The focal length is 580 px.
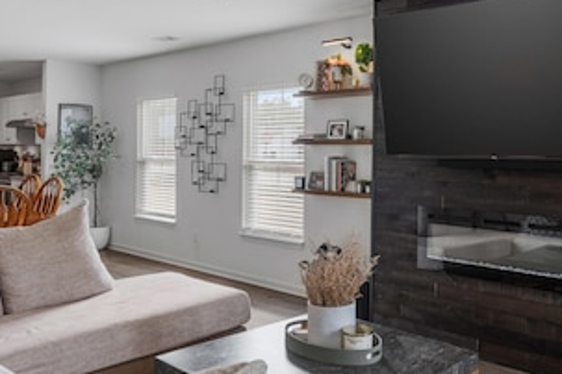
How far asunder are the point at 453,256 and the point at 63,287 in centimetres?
232

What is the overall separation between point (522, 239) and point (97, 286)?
2.47 metres

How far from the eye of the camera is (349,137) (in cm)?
462

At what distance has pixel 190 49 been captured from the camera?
6.42 metres

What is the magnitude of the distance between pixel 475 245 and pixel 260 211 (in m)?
2.57

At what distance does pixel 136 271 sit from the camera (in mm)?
6621

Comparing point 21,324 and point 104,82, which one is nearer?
point 21,324

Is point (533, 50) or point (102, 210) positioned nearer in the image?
point (533, 50)

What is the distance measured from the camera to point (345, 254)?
2.27m

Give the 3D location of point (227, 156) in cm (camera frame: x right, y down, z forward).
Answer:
(-51, -32, 606)

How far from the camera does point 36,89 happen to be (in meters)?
9.65

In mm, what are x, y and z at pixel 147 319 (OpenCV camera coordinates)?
(-618, 632, 2996)

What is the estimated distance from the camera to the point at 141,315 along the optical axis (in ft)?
9.89

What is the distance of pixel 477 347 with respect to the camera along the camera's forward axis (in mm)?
3642

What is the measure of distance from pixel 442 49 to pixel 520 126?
0.69m

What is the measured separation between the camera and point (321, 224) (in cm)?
504

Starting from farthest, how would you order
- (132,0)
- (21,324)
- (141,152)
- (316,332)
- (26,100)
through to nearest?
(26,100) → (141,152) → (132,0) → (21,324) → (316,332)

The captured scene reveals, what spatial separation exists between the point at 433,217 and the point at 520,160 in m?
0.81

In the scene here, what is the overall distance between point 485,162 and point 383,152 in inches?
35.2

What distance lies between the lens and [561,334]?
3.20 m

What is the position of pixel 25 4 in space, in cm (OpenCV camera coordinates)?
(-190, -140, 470)

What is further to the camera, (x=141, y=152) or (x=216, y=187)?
(x=141, y=152)

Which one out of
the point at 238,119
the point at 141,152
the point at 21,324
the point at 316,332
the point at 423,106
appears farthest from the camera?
the point at 141,152
